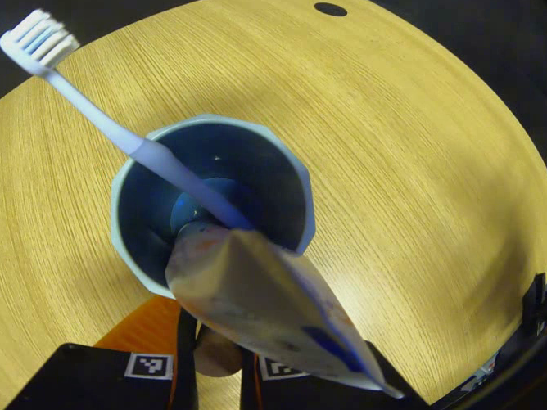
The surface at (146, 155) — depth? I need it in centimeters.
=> About 8.1 centimeters.
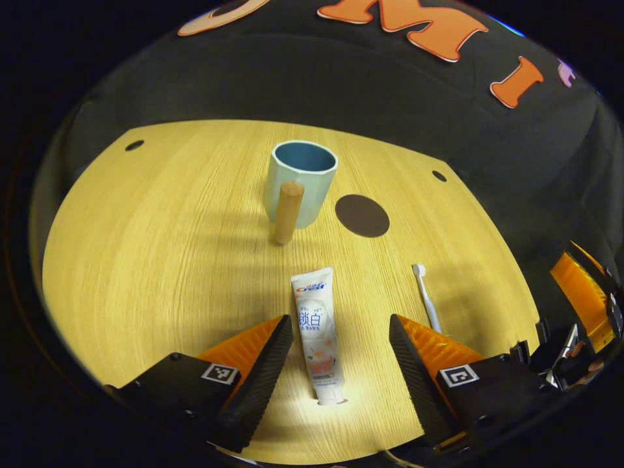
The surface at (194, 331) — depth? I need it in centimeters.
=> About 16.3 centimeters.
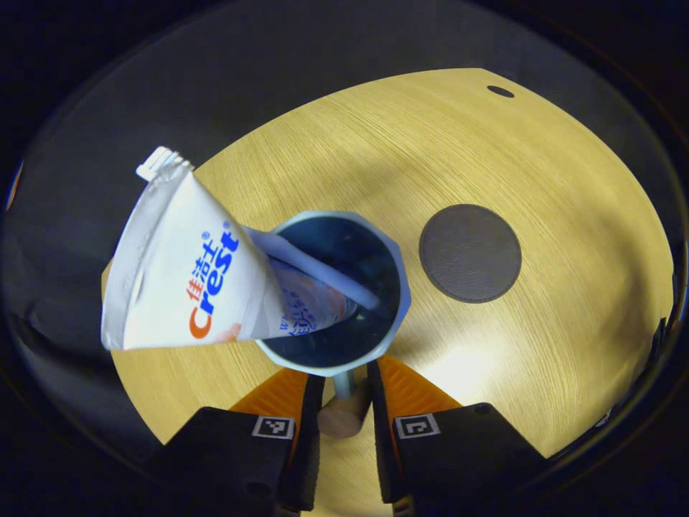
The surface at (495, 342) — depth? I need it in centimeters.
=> About 17.6 centimeters.
